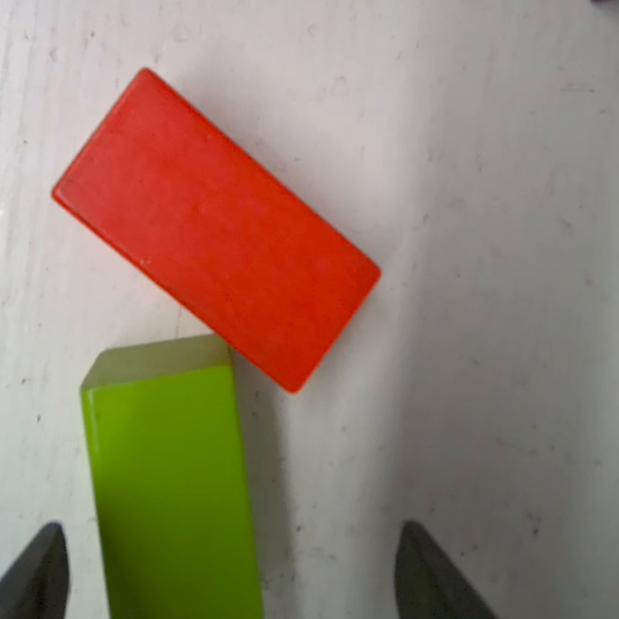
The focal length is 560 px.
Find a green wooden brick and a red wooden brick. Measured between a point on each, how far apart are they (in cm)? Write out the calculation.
Green wooden brick: pixel (164, 431), depth ≈ 10.7 cm
Red wooden brick: pixel (164, 187), depth ≈ 10.5 cm
Offset across the image ≈ 4.4 cm
Depth offset = 10.7 - 10.5 = 0.2 cm
Total distance = √(offset across the image² + depth offset²) = √(4.4² + 0.2²) = 4.4 cm
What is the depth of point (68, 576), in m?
0.100
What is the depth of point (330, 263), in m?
0.109
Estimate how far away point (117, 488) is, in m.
0.106
